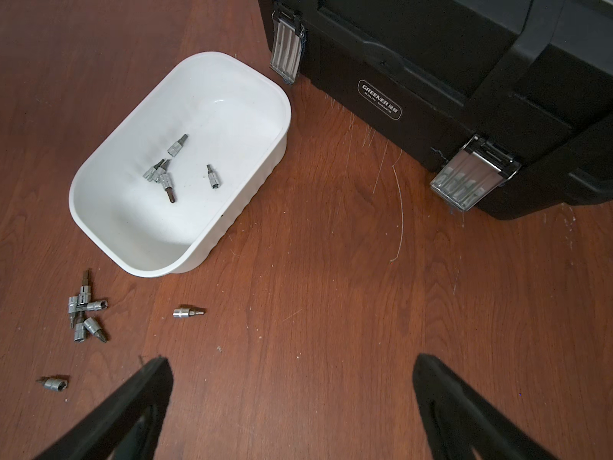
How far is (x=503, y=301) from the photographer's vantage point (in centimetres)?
28.7

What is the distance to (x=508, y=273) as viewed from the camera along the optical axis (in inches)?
11.61

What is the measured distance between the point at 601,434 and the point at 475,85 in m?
0.32

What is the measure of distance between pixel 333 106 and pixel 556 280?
0.32 meters

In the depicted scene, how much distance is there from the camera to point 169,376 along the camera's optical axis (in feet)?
0.30

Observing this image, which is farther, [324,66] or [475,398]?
[324,66]

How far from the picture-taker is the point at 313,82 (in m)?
0.36

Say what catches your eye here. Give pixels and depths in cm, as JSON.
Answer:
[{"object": "storage box", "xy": [74, 191], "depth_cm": 26.6}]

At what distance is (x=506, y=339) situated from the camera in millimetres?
278

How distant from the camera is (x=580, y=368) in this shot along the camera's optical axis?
10.68 inches

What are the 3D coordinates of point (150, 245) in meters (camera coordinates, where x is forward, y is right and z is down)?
(0.307, -0.190, 0.017)

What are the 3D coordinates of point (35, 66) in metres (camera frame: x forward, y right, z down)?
(0.386, -0.429, -0.241)

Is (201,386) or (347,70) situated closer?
(201,386)

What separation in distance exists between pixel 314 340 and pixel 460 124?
9.49 inches

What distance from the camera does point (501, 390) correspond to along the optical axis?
0.27 m

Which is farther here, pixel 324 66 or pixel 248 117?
pixel 248 117

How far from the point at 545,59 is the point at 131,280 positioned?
41.4 cm

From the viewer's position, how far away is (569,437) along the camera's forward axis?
256mm
